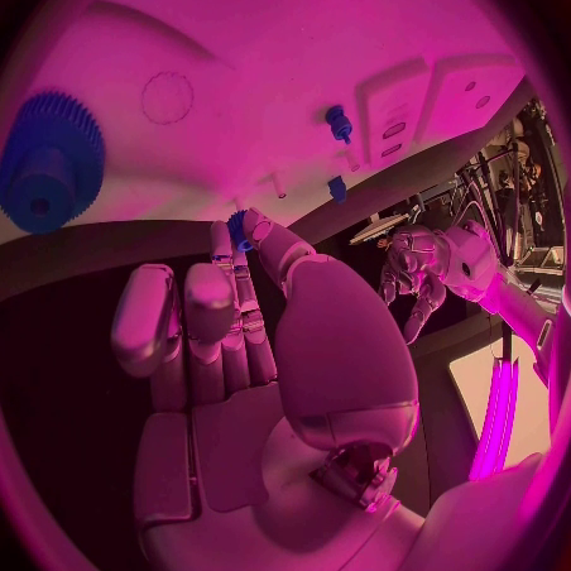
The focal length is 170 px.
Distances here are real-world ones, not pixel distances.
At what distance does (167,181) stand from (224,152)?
0.040 meters

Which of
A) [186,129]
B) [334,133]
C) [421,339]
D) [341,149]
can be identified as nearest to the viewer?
[186,129]

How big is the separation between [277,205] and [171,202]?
0.405 feet

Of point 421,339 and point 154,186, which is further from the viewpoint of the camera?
point 421,339

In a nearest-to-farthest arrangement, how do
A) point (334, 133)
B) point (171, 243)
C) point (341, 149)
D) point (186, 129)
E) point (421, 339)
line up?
point (186, 129), point (334, 133), point (341, 149), point (171, 243), point (421, 339)

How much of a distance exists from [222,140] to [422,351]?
3.138 meters

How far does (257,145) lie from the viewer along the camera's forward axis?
98mm

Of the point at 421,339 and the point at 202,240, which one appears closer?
the point at 202,240

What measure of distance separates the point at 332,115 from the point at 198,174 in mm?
94

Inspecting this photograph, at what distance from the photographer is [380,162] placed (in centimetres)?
16.5

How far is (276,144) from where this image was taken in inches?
4.09

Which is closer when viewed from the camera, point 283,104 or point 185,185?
point 283,104

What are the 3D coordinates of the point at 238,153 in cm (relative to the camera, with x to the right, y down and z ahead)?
(-3.1, -7.0, 9.7)

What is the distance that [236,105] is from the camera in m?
0.065

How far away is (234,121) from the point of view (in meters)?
0.073

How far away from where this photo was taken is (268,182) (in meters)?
0.146

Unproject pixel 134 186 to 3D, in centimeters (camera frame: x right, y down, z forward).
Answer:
(-9.0, -4.8, 7.1)

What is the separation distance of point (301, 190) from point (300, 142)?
0.252 feet

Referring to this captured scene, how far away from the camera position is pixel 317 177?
0.563 ft

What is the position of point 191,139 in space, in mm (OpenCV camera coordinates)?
(-50, -63, 70)

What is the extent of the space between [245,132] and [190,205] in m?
0.069

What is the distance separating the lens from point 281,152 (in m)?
0.113

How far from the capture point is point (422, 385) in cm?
157.6
